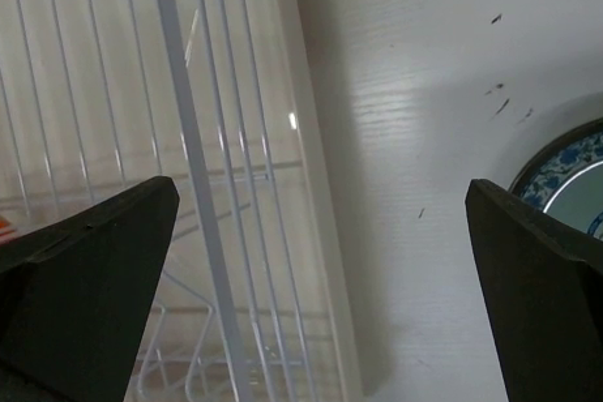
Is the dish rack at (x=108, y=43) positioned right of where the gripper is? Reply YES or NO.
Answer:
NO
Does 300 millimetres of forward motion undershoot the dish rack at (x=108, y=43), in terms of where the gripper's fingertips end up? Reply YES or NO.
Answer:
NO
